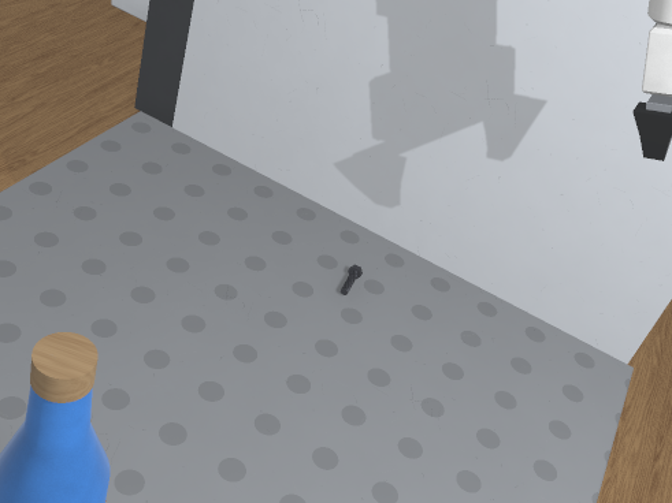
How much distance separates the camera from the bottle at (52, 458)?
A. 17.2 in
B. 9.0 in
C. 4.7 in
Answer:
A
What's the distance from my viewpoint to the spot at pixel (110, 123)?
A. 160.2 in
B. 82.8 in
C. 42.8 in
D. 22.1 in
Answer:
B
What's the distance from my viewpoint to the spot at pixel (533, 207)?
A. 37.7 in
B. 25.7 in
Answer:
A
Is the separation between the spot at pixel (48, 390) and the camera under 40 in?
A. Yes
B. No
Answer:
A
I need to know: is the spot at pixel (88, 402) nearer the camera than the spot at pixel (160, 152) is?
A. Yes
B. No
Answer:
A
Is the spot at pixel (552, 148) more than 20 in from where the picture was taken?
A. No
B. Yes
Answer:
B
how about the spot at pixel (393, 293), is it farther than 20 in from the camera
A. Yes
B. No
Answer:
A
